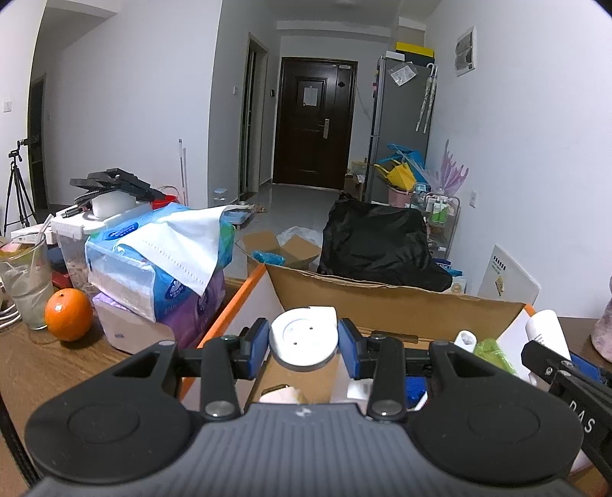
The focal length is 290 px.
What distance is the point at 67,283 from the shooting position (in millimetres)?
304

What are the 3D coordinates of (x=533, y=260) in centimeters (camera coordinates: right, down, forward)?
(90.5, 2.1, 86.4)

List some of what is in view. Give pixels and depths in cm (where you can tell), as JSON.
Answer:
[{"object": "round white plastic disc", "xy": [304, 338], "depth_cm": 13.5}, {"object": "dark wooden tabletop", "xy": [46, 367]}, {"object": "open cardboard box", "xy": [398, 302], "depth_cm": 30.7}, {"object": "cloudy glass cup", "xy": [28, 283]}]

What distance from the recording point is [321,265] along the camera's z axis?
1.092m

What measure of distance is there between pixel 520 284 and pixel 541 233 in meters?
0.226

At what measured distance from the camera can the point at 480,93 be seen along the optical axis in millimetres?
1332

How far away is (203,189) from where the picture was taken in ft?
8.255

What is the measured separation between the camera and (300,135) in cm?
430.3

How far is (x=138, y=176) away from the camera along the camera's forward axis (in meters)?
2.494

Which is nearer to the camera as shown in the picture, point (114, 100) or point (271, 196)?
point (114, 100)

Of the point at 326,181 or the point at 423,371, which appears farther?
the point at 326,181

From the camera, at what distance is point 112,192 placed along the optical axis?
270 mm

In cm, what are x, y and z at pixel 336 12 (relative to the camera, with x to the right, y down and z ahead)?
(43.7, -334.8, 286.8)

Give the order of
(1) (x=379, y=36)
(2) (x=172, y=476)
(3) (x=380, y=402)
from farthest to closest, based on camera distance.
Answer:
(1) (x=379, y=36)
(3) (x=380, y=402)
(2) (x=172, y=476)

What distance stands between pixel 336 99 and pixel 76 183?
4.470m

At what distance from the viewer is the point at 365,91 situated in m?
3.865

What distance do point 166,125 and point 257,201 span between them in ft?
5.042

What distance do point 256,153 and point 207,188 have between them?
4.686ft
